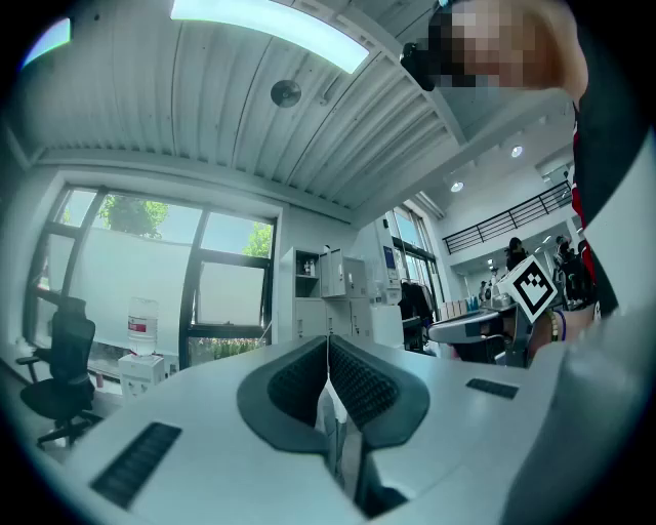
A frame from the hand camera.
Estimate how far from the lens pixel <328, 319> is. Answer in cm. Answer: From the lens, pixel <328, 319> is about 143.2 centimeters away.
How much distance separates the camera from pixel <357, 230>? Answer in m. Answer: The camera is separated from pixel <357, 230> by 3.016 meters.
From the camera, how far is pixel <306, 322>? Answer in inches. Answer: Pixel <306, 322> lies at roughly 51.3 inches from the camera.
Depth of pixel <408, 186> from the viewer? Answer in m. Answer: From where the picture was taken, pixel <408, 186> is about 1.965 meters away.
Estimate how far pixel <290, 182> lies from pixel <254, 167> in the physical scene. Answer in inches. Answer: Taking depth into account, pixel <254, 167> and pixel <290, 182> are 21.6 inches apart.
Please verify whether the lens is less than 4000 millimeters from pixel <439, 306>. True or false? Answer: false
